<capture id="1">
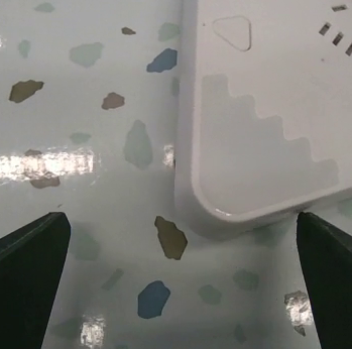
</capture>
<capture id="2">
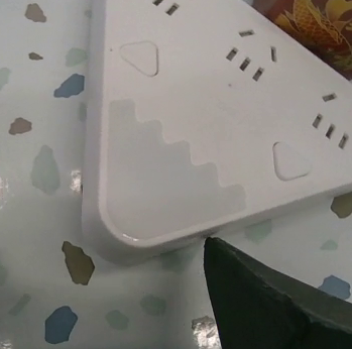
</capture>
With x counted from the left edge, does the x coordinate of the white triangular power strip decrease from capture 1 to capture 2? yes
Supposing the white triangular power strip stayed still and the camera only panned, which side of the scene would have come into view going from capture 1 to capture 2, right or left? right
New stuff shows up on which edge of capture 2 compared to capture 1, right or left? right
